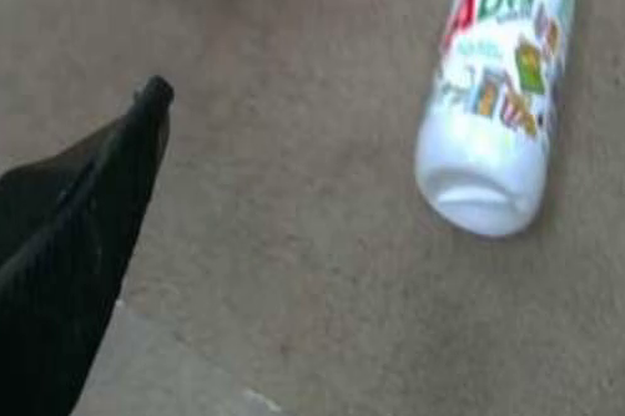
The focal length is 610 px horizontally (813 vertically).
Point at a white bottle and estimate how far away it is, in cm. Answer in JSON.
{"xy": [487, 126], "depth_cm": 19.3}
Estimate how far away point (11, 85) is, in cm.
25.8
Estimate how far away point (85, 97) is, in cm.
25.5
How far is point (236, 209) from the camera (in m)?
0.230
